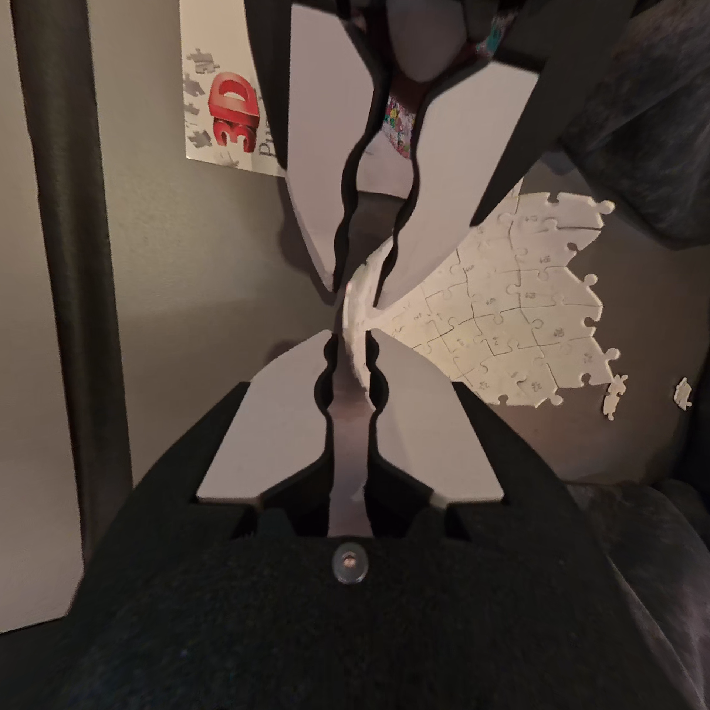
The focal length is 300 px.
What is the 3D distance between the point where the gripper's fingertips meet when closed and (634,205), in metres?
0.28

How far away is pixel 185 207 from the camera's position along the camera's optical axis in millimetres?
146

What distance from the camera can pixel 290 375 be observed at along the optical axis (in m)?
0.10

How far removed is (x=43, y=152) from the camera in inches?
4.93

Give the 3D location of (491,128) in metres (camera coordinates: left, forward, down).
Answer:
(-0.039, 0.085, -0.065)

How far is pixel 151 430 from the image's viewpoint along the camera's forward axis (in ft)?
0.52

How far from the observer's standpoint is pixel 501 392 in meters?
0.18

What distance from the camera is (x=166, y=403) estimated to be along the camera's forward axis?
15.8 cm

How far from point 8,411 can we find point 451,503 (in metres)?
0.19

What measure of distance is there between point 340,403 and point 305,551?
144 mm

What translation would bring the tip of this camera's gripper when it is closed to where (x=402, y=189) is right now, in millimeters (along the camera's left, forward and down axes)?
(-31, 40, -92)

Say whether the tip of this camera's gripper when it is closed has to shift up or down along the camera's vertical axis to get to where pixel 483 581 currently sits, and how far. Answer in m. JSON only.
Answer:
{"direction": "down", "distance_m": 0.045}

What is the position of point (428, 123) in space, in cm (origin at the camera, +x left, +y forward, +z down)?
(-2.2, 8.8, -6.8)

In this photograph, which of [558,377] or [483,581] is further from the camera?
[558,377]

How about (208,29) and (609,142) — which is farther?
(609,142)

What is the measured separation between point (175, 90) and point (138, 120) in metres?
0.02

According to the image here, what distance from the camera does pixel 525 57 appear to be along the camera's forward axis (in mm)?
75

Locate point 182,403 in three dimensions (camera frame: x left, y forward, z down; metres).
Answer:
(0.093, 0.160, 0.026)

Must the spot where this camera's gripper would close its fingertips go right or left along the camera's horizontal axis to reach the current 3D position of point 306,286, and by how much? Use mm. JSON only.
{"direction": "left", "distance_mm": 27}

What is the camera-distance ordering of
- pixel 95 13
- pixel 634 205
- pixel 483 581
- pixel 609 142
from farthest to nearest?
pixel 634 205
pixel 609 142
pixel 95 13
pixel 483 581

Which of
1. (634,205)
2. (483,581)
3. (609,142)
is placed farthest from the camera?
(634,205)

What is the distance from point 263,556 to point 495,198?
0.376 ft

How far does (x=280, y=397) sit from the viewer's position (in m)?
0.09

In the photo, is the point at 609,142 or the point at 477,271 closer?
the point at 477,271

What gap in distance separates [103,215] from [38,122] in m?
0.04

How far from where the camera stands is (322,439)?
7.5 cm

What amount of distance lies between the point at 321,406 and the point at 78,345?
0.13 m
